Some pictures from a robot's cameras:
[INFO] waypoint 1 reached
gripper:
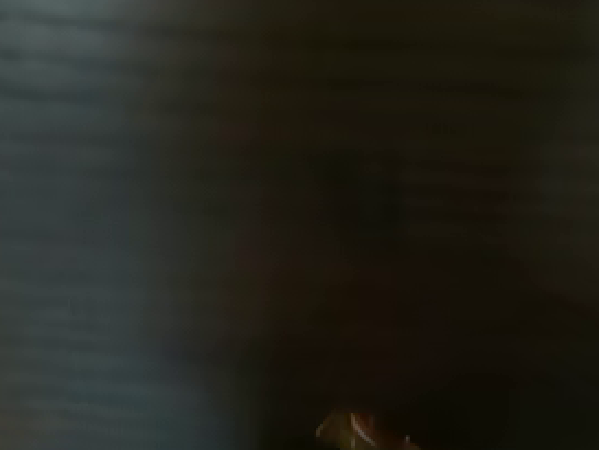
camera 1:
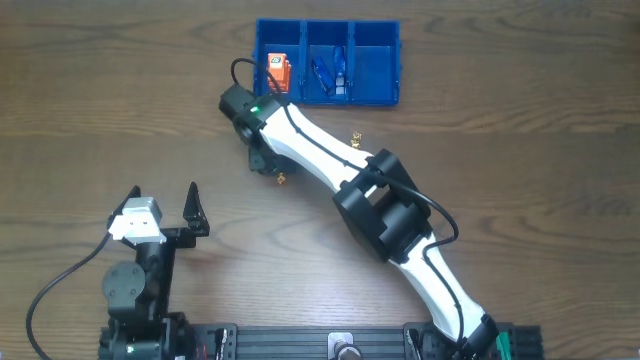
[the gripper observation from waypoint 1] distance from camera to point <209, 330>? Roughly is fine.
9 cm
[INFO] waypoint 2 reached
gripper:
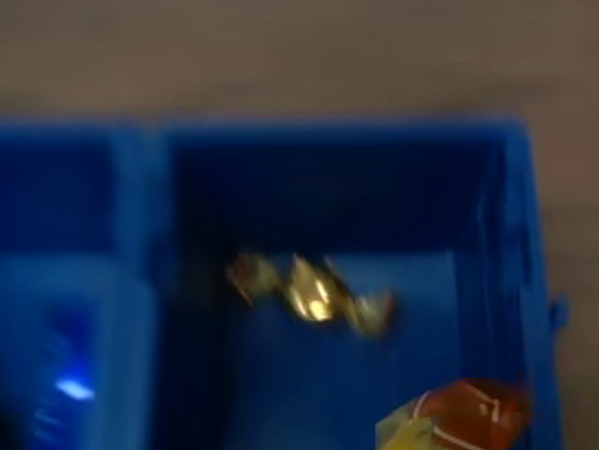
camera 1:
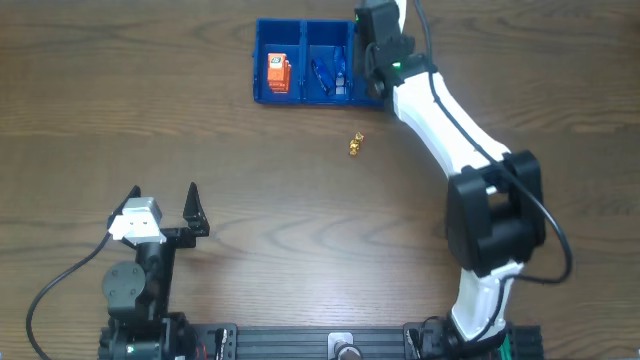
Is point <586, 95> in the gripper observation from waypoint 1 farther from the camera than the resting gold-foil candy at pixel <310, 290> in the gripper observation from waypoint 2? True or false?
false
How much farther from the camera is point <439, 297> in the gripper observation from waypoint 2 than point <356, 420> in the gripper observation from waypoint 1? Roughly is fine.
16 cm
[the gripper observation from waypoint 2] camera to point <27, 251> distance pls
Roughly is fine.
26 cm
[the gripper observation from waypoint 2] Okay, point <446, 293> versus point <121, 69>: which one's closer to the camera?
point <446, 293>
